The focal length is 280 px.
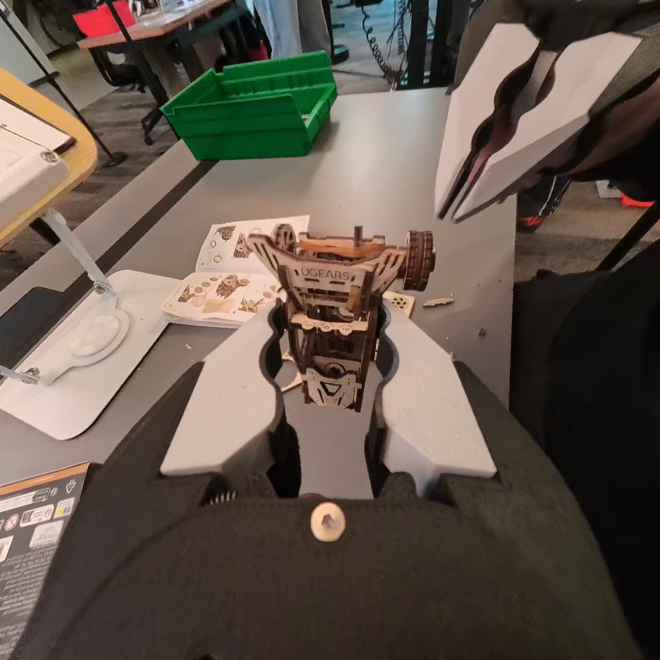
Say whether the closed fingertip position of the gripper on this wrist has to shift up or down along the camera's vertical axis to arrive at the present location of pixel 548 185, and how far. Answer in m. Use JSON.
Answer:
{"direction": "up", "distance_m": 0.567}

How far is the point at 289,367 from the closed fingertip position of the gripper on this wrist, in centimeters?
16.0

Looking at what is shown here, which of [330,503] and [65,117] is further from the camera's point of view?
[65,117]

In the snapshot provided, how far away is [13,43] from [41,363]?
5.734 meters

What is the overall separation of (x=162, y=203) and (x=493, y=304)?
60.0 centimetres

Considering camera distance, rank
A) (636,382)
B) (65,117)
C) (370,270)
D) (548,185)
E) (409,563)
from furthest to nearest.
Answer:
(548,185) → (65,117) → (636,382) → (370,270) → (409,563)

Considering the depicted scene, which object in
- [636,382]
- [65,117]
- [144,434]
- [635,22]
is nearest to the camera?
[144,434]

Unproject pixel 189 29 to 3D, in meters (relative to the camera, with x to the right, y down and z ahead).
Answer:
(-0.944, -2.025, 1.865)

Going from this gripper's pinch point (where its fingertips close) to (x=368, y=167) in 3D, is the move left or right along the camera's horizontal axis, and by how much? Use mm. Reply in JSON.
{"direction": "right", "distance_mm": 67}

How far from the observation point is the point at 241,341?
3.99 inches

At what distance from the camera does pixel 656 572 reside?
15.7 cm

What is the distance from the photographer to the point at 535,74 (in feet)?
0.495

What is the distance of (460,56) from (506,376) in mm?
232

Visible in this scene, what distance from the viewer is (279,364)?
0.359 feet

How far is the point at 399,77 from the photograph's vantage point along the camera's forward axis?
2279 millimetres

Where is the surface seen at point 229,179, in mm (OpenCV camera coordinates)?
(-198, -297, 546)

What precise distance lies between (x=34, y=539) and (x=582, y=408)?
0.443 m

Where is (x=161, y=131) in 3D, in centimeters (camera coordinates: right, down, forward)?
(-166.1, -195.6, 272.8)

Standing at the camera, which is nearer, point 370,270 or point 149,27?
point 370,270

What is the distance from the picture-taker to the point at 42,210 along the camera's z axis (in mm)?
259

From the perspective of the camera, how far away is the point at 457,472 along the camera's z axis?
0.200 feet

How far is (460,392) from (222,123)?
65.3 cm

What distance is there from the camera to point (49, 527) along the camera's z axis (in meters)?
0.223

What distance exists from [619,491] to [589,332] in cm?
12.5

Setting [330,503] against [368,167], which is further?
[368,167]

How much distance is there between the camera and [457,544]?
47 mm

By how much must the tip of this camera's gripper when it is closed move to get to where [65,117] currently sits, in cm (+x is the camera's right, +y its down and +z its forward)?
(-27.8, -20.8, 13.9)
